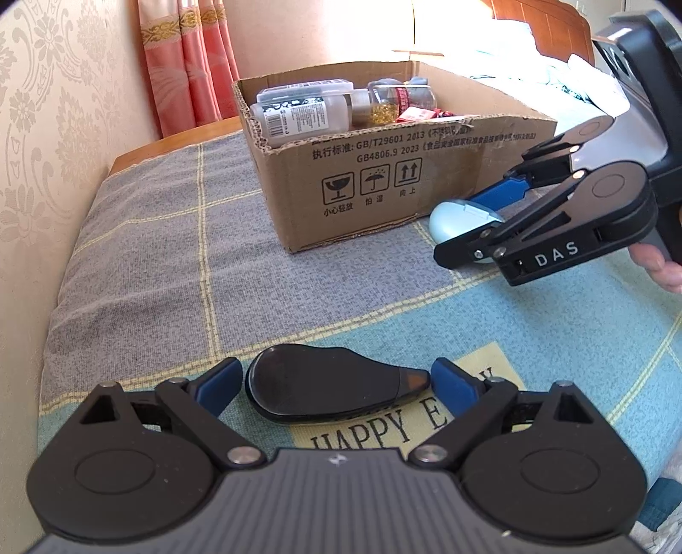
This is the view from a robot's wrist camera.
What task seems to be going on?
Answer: Picking up small items with grippers
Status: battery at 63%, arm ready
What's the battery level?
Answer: 63%
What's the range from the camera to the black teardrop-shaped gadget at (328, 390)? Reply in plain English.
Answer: The depth is 13.4 centimetres.
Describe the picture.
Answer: Two black grippers work over a grey and blue cloth, one around a dark elongated object and the other holding a light blue rounded one beside an open cardboard box of containers.
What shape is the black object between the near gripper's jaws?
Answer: Elongated teardrop
